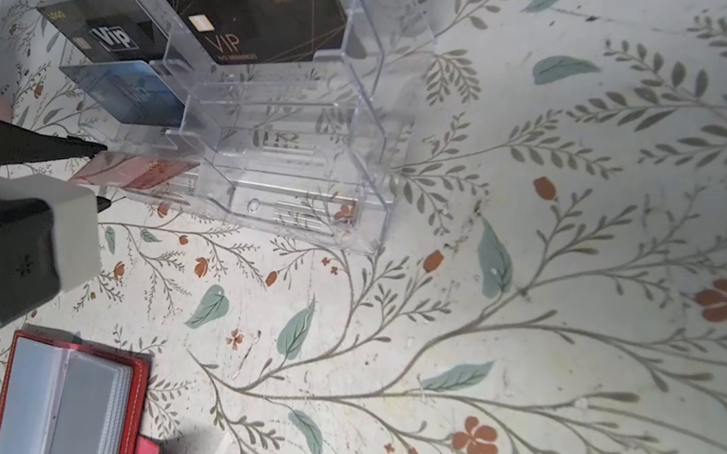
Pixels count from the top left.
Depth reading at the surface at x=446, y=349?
20.3 cm

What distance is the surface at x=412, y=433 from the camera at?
19.9 cm

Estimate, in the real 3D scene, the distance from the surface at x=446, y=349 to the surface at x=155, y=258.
19.0 cm

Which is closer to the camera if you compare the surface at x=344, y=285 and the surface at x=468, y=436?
the surface at x=468, y=436

